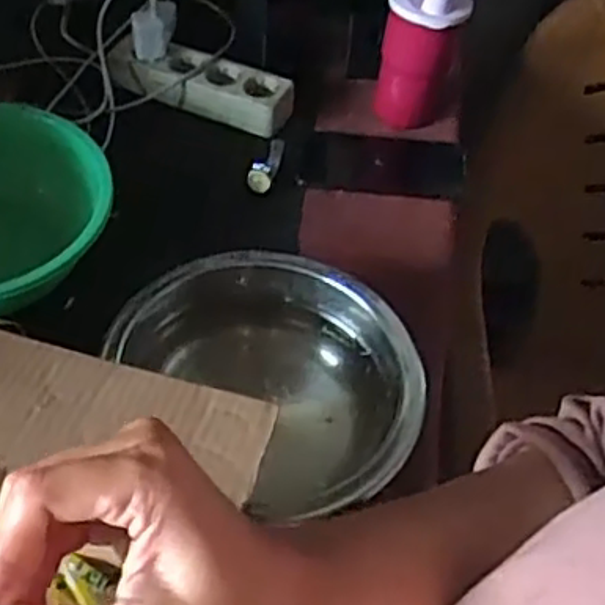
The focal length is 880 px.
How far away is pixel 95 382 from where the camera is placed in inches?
21.79

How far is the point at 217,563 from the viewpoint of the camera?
10.22 inches

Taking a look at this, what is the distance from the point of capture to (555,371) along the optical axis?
1.301m

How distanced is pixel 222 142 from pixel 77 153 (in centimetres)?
20.0

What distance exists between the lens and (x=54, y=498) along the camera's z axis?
0.795 ft

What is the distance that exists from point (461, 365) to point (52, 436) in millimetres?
853

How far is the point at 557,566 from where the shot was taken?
0.909ft

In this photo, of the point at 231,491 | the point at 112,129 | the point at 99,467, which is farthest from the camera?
the point at 112,129

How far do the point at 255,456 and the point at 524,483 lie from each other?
7.81 inches

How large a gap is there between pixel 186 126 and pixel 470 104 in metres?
0.395

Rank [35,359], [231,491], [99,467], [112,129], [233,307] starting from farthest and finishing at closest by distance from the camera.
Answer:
[112,129] → [233,307] → [35,359] → [231,491] → [99,467]

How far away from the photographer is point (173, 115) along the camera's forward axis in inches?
35.24

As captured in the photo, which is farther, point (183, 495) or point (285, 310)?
point (285, 310)

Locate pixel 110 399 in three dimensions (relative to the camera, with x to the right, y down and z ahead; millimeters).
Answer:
(-121, 60, 543)

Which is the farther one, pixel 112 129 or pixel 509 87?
pixel 509 87

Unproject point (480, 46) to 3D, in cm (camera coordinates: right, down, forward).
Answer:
(21.0, -31.0, 107.8)

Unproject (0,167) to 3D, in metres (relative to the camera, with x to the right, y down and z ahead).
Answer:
(-0.263, -0.118, 0.738)

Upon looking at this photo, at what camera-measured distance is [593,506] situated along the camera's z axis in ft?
0.971

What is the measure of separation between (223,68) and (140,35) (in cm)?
9.2

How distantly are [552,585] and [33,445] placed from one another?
1.089ft

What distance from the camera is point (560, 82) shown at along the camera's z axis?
1132mm

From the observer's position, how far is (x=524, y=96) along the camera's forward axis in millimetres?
1135

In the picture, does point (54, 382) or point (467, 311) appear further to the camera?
point (467, 311)
